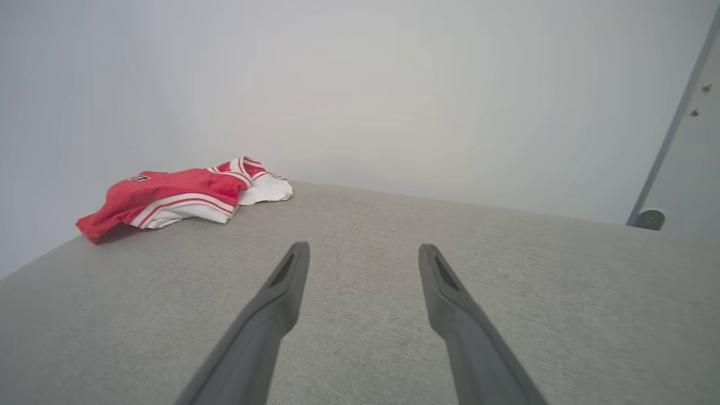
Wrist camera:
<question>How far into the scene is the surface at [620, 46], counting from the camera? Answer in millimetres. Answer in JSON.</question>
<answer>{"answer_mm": 407}</answer>
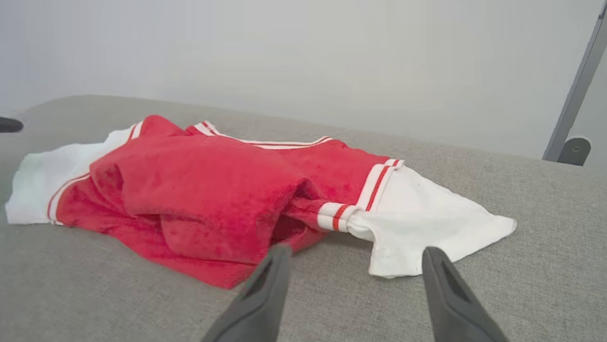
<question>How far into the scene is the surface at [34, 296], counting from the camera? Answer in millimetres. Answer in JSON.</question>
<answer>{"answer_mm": 272}</answer>
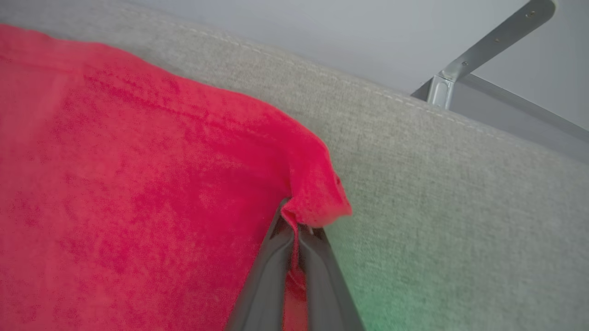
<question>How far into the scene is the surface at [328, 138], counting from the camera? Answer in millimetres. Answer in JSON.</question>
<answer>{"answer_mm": 122}</answer>
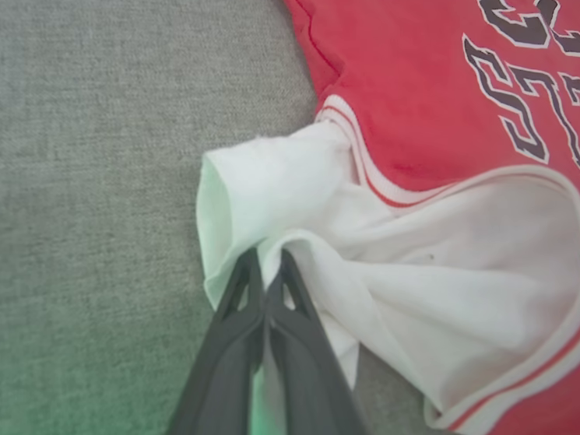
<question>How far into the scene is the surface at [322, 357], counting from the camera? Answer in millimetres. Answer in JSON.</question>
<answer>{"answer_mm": 68}</answer>
